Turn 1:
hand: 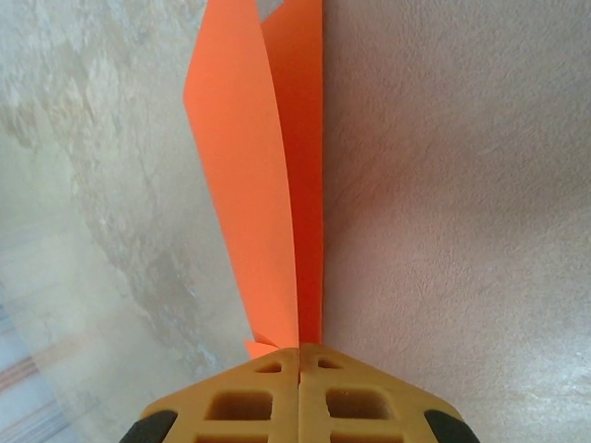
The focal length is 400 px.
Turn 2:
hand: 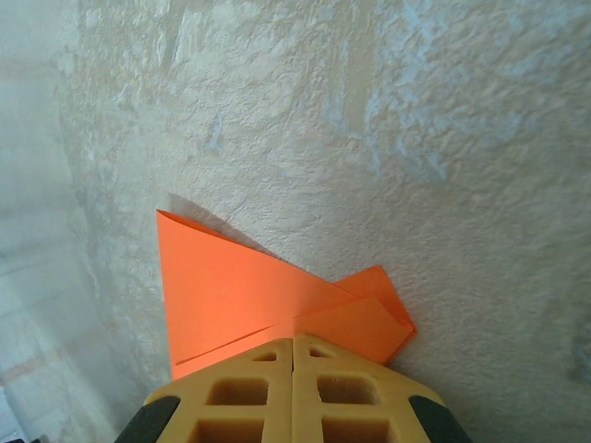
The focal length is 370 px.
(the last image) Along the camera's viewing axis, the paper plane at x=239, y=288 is 102 millimeters out.
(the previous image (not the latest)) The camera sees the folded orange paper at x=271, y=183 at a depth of 143 millimeters.
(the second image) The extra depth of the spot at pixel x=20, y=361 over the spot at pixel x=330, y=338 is 353 millimeters.
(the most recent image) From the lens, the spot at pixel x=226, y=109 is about 90 millimeters away.
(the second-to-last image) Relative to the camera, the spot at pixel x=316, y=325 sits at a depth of 146 millimeters.
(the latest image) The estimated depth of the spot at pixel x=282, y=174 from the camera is 83 millimeters.
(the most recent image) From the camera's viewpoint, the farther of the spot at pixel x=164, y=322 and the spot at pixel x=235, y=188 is the spot at pixel x=164, y=322.
